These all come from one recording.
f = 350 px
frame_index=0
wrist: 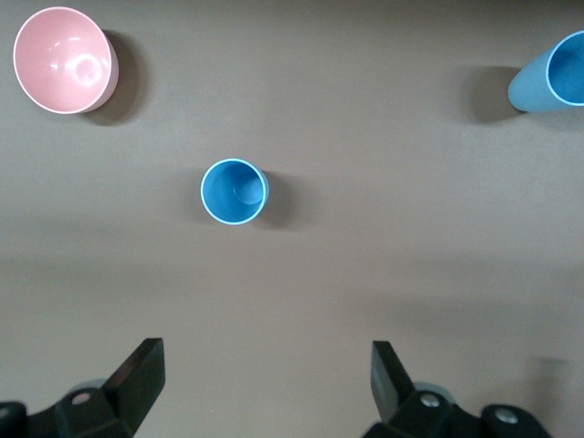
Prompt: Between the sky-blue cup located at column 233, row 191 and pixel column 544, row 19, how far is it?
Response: 480 mm

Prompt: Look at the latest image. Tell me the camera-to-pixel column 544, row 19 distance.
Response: 466 mm

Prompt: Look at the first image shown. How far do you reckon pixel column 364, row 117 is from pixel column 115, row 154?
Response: 375 mm

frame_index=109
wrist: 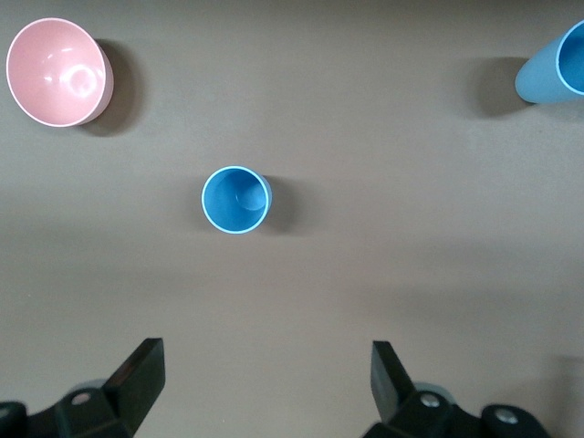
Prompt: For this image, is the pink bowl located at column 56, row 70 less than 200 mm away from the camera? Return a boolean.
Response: false

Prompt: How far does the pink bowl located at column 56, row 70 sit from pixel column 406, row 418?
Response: 602 mm

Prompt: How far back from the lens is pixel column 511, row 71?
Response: 462 mm

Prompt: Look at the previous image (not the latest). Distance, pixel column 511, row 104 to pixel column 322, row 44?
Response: 274 mm

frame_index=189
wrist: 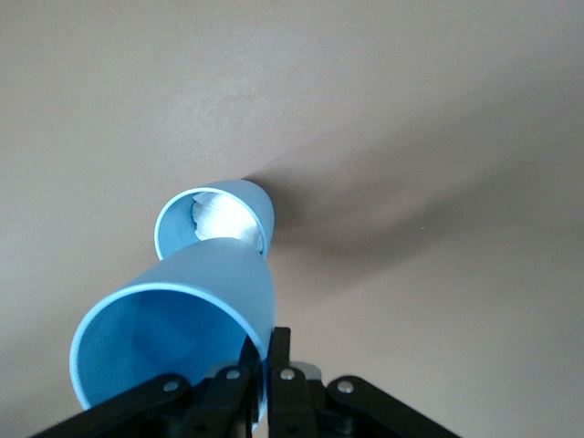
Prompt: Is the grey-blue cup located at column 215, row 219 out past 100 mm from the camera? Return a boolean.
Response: true

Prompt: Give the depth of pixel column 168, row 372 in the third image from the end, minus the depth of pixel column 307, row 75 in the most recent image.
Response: 271 mm

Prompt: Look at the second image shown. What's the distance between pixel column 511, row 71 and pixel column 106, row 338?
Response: 715 mm

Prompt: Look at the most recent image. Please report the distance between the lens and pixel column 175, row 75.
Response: 318 mm

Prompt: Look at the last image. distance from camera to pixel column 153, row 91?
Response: 324 mm

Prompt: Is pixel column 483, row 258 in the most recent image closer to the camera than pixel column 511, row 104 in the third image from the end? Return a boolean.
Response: true

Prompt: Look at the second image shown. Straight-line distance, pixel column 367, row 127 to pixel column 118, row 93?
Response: 360 mm

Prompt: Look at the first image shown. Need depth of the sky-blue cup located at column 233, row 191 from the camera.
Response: 520 mm

